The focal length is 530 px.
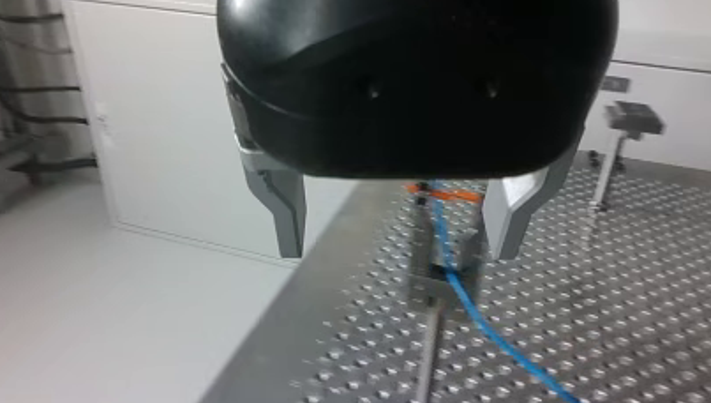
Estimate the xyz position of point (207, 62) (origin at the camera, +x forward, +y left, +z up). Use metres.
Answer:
(1.345, 0.368, 0.343)

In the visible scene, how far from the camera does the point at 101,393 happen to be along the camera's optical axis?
1175 millimetres

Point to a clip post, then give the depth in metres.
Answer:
(440,274), 0.241 metres

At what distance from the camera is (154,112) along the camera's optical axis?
1469mm

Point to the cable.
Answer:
[484, 322]

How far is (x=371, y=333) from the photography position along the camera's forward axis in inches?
15.08

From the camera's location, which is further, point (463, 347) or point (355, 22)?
point (463, 347)

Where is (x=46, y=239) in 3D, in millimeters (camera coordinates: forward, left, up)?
(1666, 955, -118)

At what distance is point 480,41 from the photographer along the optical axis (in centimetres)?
7.5

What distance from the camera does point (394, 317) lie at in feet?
1.312

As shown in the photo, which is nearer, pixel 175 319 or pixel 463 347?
pixel 463 347

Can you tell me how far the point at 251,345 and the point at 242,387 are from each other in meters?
0.037

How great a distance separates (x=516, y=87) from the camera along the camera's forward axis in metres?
0.081

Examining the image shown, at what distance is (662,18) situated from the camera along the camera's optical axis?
105.7cm

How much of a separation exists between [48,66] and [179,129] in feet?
2.104

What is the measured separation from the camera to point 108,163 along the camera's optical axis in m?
1.611

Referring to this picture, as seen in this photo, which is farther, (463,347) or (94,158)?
(94,158)

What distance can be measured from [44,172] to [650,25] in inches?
73.62

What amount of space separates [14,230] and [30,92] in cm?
46.3
